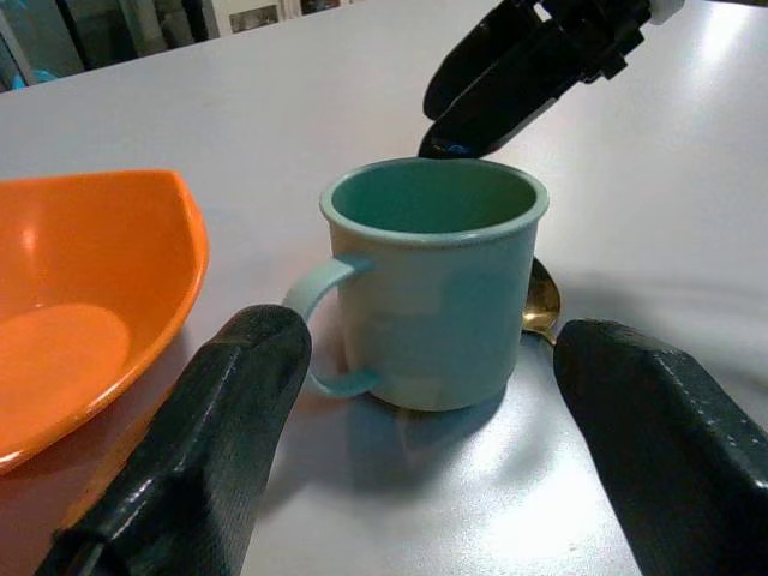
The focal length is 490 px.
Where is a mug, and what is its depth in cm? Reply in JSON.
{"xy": [432, 282], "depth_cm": 16.2}
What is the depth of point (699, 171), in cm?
35.0
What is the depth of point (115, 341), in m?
0.23
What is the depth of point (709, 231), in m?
0.30
